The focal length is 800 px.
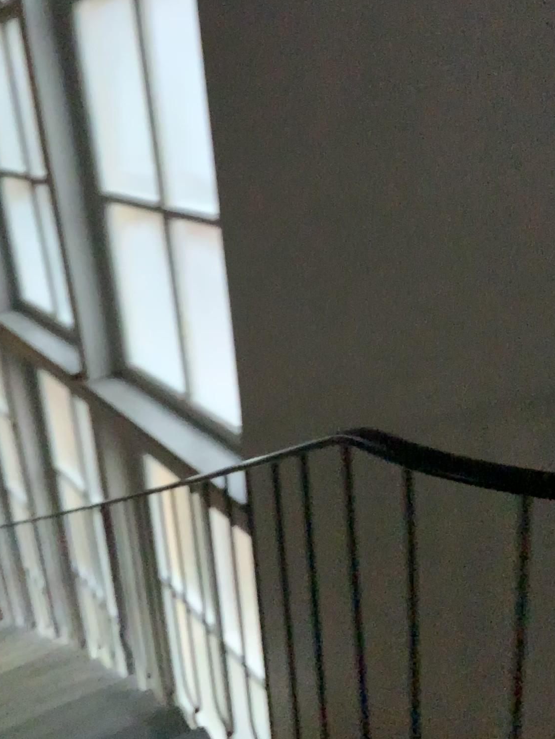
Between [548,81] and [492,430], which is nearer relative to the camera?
[548,81]

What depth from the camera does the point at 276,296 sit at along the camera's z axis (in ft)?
7.11

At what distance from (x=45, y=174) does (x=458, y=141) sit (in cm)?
271

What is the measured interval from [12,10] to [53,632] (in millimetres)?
3534

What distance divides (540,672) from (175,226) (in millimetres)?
2076

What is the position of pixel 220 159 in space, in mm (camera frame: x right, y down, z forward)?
(-158, -585, 2203)

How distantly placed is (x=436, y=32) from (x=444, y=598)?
1239 millimetres

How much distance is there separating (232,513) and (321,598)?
48 centimetres

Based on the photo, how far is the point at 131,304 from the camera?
12.3 ft

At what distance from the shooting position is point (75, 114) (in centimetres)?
354

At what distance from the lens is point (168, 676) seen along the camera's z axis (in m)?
2.88

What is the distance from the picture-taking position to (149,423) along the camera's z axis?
11.5 feet

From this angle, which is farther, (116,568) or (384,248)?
(116,568)

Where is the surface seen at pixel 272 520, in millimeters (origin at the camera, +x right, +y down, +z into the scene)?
(-15, 465, 2489)

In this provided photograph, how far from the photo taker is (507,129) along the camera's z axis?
4.51 feet

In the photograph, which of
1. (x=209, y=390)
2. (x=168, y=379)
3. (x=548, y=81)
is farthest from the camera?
(x=168, y=379)

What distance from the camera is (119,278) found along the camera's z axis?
12.4 ft

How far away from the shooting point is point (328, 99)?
1.75 metres

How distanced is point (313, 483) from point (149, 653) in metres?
1.28

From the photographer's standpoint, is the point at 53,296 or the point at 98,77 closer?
the point at 98,77

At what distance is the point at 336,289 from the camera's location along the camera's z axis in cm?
193

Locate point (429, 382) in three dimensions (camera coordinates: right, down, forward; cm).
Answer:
(33, 3, 174)

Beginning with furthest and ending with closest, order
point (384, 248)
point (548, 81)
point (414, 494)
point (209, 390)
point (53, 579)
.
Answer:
point (53, 579) → point (209, 390) → point (414, 494) → point (384, 248) → point (548, 81)
